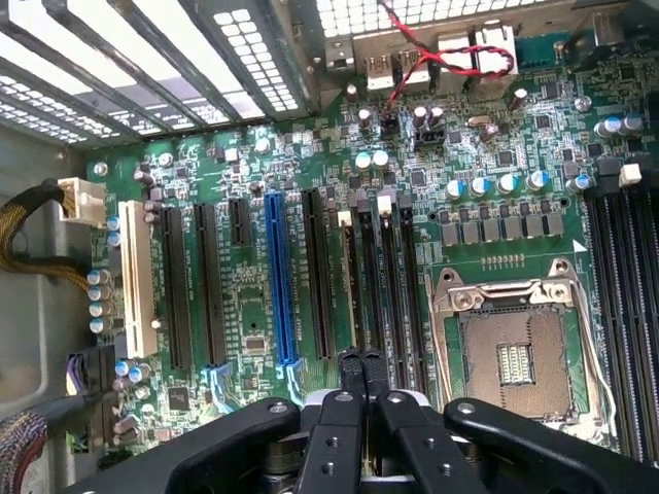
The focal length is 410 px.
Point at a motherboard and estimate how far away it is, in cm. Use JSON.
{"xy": [417, 234], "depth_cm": 21.4}
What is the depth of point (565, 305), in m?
0.202
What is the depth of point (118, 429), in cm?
21.8
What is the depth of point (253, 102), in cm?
20.5
